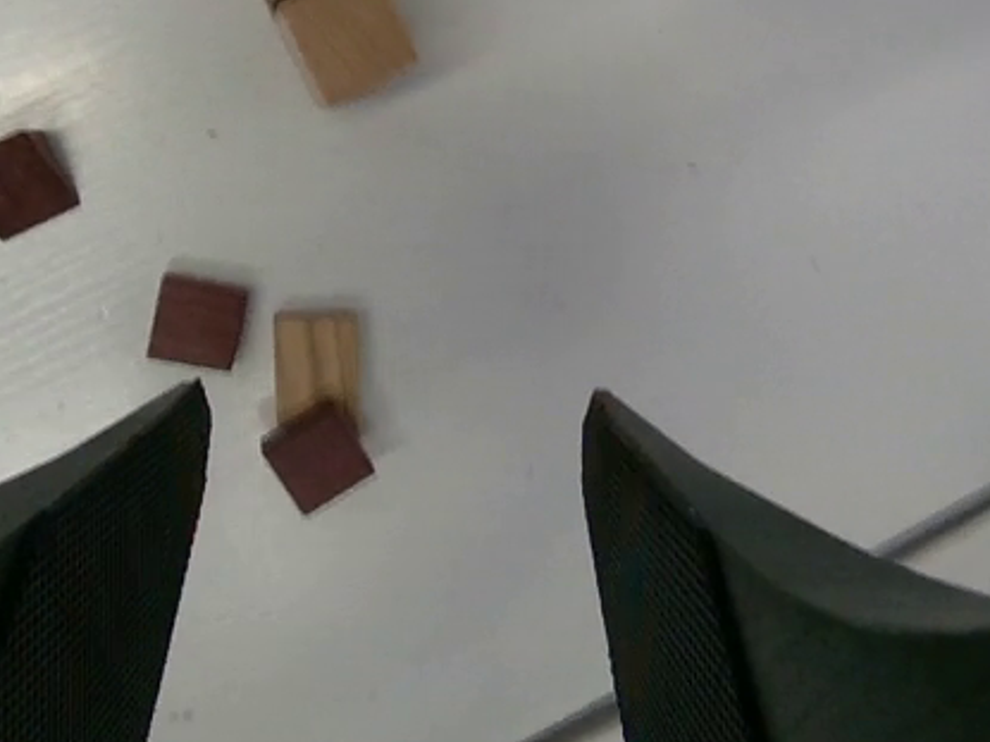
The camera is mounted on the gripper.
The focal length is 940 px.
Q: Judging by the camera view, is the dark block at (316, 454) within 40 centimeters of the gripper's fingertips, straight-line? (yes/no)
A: Yes.
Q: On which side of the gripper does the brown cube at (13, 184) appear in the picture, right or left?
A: left
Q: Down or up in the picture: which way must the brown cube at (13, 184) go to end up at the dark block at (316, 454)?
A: down
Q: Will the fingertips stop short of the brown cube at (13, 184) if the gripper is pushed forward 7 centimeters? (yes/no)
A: Yes.
